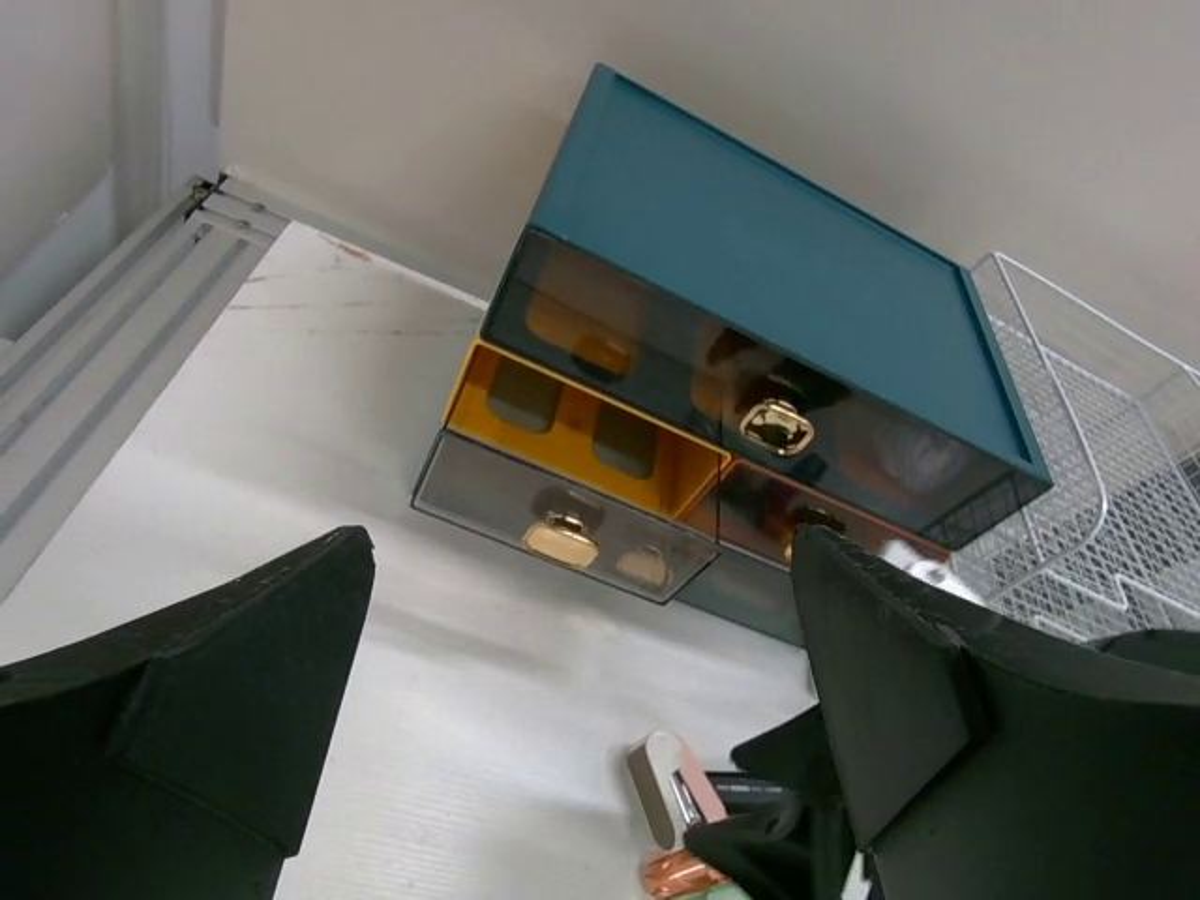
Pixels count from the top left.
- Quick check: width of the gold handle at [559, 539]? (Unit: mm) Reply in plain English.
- The gold handle at [559, 539] is approximately 25 millimetres in width.
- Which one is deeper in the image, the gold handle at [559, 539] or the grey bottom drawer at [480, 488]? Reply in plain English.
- In terms of distance to the camera, between the grey bottom drawer at [480, 488] and the gold handle at [559, 539] the larger belongs to the grey bottom drawer.
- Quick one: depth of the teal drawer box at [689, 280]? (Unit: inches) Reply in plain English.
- Measured from the camera, the teal drawer box at [689, 280] is 15 inches away.
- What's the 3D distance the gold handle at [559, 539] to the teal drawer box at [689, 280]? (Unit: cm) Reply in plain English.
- The Euclidean distance from the gold handle at [559, 539] to the teal drawer box at [689, 280] measures 15 centimetres.
